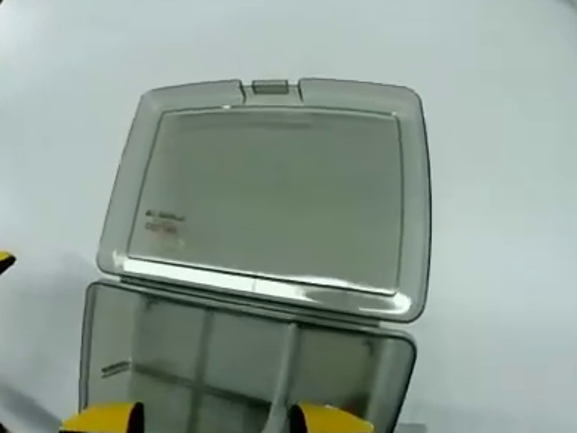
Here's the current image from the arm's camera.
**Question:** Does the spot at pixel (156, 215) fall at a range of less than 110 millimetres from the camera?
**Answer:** No

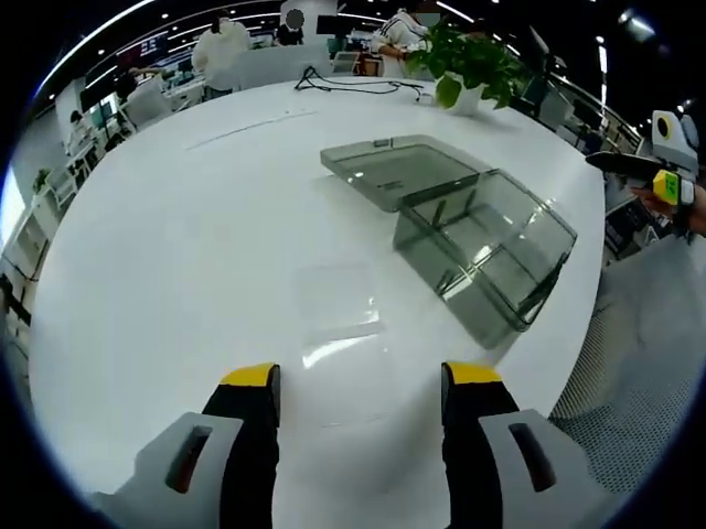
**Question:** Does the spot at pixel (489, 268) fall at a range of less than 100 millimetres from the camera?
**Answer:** No

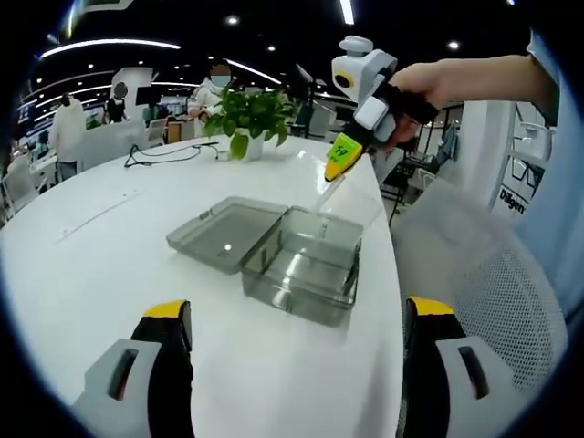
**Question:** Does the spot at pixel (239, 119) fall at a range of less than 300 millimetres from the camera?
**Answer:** No

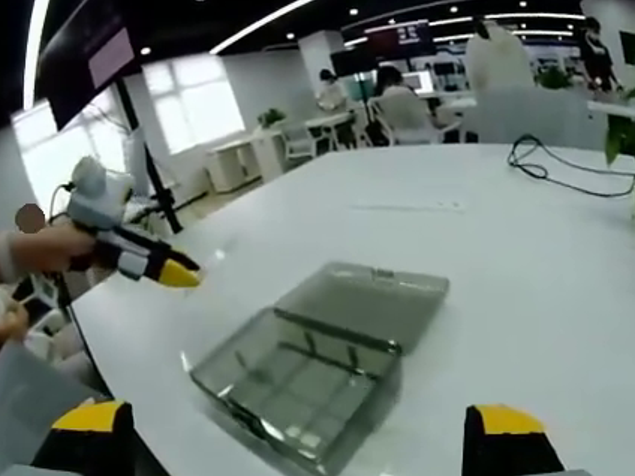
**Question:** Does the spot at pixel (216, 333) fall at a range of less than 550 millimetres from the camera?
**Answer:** Yes

